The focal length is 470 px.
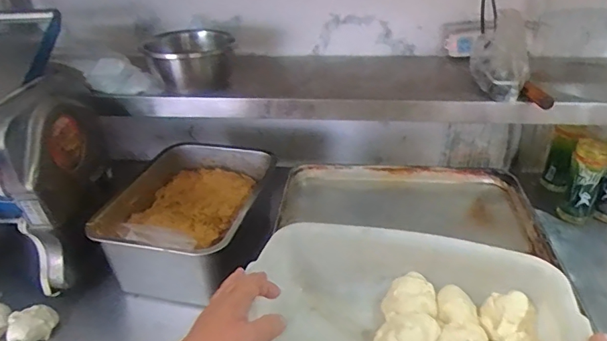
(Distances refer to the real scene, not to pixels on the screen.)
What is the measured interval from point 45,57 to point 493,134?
105.4 cm

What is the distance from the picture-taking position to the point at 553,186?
3.791ft

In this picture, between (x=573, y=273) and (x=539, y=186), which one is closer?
(x=573, y=273)

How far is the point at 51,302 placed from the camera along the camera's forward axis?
33.02 inches

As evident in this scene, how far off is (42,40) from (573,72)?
3.704ft

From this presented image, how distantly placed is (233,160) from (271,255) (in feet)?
1.596

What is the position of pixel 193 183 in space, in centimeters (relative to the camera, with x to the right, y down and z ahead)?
(-24.2, 2.9, 103.6)

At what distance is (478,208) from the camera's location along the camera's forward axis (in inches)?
32.01

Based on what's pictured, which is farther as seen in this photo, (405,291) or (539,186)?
(539,186)

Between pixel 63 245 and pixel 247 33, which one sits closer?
pixel 63 245

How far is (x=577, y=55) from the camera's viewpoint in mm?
1109

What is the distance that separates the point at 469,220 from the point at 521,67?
11.54 inches

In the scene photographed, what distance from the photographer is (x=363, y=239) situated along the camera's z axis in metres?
0.613

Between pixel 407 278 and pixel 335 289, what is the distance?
0.097 m

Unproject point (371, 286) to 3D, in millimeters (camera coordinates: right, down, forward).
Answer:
(91, 155, 630)

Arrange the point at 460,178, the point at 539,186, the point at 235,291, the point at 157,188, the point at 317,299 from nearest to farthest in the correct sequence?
the point at 235,291
the point at 317,299
the point at 460,178
the point at 157,188
the point at 539,186

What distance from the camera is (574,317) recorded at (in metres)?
0.484

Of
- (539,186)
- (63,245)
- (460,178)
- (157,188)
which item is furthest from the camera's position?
(539,186)

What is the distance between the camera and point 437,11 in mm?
1062

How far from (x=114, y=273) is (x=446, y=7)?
88.2 cm

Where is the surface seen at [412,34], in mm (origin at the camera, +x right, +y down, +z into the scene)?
(252, -316, 1091)

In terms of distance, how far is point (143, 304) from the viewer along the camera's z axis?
33.69 inches

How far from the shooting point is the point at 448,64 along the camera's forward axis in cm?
108.9
